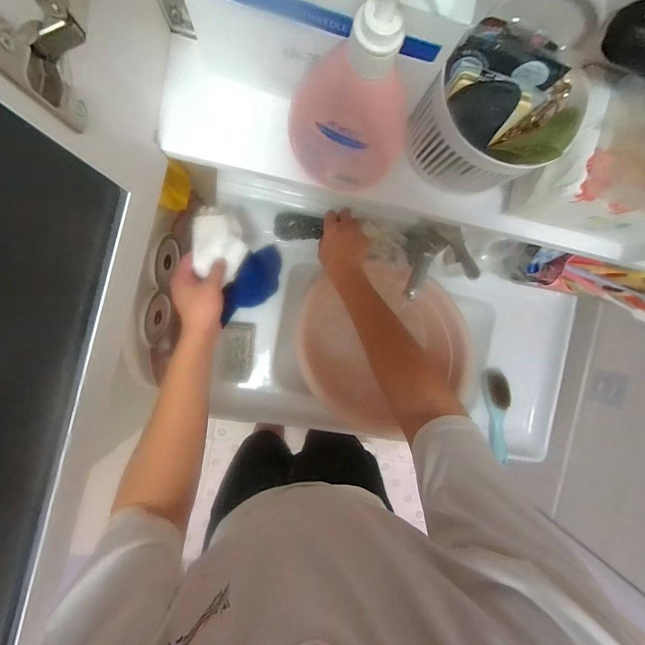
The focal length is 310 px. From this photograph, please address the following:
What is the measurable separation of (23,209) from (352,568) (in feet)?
1.245

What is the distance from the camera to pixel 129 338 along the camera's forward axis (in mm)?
577

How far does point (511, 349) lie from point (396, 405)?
44.3cm

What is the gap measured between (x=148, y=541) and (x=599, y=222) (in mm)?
541

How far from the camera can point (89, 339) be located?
256 mm

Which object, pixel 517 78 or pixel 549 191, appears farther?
pixel 549 191

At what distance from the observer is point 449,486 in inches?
11.94

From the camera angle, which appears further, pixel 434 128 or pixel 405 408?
pixel 405 408

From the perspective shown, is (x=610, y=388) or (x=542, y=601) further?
(x=610, y=388)

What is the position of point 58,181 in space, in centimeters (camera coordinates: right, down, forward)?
(-18.9, -10.0, 22.1)

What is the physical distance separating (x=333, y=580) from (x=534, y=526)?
7.07 inches

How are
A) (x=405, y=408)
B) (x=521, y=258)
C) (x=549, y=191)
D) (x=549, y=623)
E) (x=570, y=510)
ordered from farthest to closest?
(x=570, y=510), (x=521, y=258), (x=405, y=408), (x=549, y=191), (x=549, y=623)

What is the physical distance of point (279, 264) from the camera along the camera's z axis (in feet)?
2.096

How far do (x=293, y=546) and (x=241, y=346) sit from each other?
0.359m

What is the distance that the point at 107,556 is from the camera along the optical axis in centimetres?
29.1

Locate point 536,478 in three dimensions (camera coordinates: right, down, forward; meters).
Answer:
(0.487, 0.355, 0.704)

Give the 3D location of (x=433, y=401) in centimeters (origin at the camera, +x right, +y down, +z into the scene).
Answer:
(14.1, 10.0, 39.4)

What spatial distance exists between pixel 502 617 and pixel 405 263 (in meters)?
0.540

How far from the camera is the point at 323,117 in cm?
20.8

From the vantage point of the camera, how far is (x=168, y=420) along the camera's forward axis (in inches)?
15.35

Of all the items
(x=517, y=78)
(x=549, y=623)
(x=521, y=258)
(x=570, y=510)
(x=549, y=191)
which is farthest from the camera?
(x=570, y=510)

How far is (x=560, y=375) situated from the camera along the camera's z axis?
0.686 m

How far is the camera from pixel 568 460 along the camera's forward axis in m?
0.668
